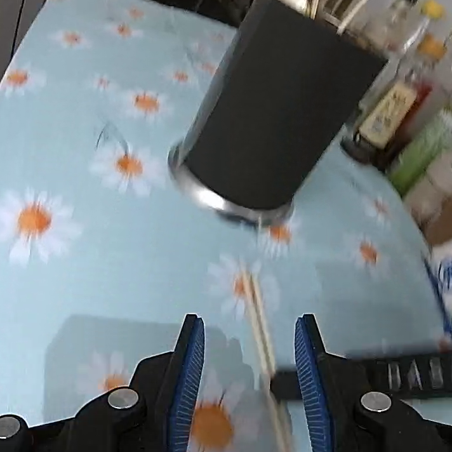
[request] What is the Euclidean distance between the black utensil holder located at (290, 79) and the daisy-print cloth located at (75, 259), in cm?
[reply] Looks like 17.4 cm.
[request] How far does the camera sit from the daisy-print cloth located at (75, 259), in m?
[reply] Approximately 0.218 m.
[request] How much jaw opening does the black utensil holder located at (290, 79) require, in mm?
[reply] 99 mm
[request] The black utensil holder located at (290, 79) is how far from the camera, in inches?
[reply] Around 9.4 in.
